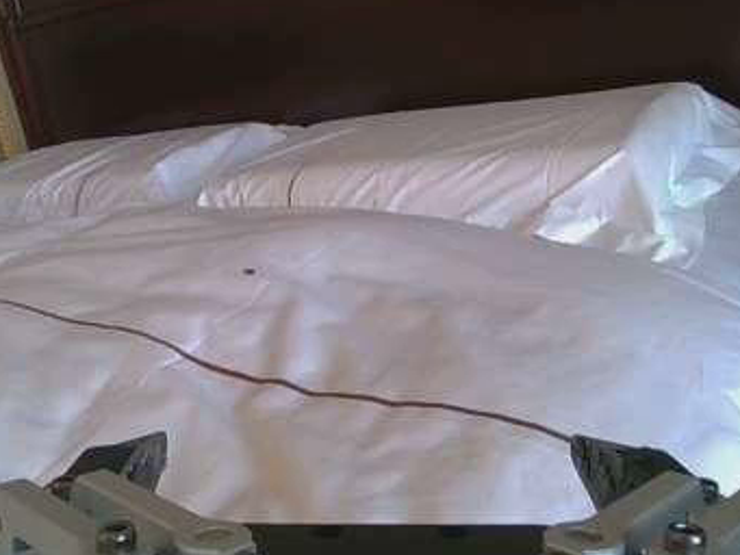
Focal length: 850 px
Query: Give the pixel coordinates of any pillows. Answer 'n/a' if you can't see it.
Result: (489,161)
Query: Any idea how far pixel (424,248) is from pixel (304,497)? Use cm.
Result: 32.4 cm
